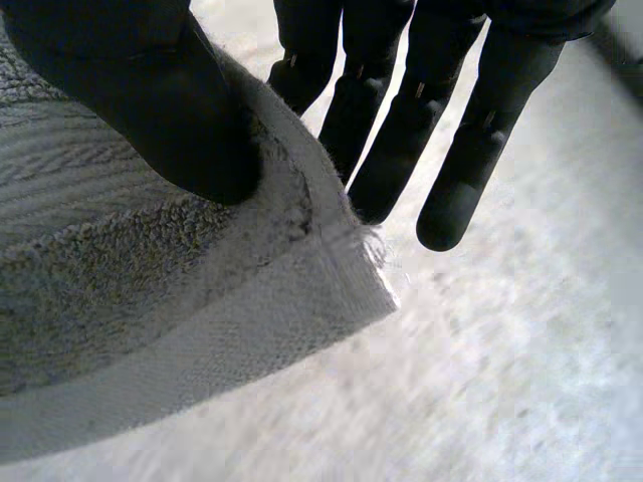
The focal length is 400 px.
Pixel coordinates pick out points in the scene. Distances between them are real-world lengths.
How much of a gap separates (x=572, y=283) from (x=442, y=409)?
0.976 ft

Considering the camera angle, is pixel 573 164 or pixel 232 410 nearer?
pixel 232 410

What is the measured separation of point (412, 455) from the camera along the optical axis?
1.412ft

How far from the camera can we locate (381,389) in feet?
1.465

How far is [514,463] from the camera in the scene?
0.466 metres

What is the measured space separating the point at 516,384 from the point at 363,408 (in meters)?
0.217

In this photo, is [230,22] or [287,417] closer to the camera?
[287,417]

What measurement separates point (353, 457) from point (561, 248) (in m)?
0.444

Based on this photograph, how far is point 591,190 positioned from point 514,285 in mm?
267

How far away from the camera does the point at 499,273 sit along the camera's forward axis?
556 mm

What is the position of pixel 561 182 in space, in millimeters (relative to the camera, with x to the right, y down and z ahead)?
(407, -93, 658)

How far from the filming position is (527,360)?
51.9 centimetres

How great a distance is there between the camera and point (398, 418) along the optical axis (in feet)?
1.443

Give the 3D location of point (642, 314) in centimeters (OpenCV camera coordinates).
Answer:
(50.1, 11.9, 60.5)

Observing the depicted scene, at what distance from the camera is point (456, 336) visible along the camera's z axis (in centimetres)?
50.0

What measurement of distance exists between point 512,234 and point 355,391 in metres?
0.341

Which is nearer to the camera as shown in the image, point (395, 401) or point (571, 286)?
point (395, 401)

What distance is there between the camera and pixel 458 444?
0.452m

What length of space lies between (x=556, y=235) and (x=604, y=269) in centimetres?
9.5

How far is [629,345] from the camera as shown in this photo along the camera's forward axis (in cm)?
57.8

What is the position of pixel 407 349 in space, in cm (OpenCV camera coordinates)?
(10.7, 13.5, 47.4)
